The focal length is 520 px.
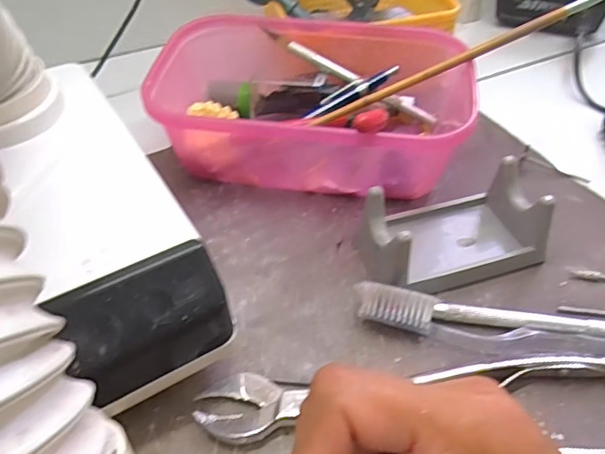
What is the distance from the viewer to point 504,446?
12.9 centimetres

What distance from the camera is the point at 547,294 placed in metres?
0.28

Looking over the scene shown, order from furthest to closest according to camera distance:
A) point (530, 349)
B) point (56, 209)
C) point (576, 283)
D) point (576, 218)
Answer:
point (576, 218) → point (576, 283) → point (530, 349) → point (56, 209)

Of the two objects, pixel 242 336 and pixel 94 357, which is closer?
pixel 94 357

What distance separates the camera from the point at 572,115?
1.343 ft

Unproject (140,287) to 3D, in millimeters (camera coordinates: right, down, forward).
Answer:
(-63, 23, 202)

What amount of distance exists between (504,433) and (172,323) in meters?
0.13

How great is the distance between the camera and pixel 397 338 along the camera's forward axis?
0.847ft

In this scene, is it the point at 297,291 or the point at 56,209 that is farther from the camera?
the point at 297,291

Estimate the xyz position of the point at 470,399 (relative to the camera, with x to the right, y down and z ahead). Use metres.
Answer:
(0.044, 0.045, 0.136)

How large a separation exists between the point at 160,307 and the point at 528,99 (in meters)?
0.38

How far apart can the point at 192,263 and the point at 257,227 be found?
0.11 metres

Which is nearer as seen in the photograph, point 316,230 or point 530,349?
point 530,349

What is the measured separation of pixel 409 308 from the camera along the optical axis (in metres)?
0.25

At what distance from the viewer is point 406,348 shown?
0.26 meters

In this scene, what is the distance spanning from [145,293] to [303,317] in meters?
0.09

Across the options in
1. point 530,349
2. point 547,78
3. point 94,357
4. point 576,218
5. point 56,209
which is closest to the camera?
point 94,357

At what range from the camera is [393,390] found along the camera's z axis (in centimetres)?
13.5

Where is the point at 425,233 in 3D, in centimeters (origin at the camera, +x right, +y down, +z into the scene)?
(7.3, 0.4, 31.0)

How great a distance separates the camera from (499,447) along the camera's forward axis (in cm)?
12.9

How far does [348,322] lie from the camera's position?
0.27 meters

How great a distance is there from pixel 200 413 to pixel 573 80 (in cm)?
39.0

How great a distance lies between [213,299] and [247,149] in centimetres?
13.2
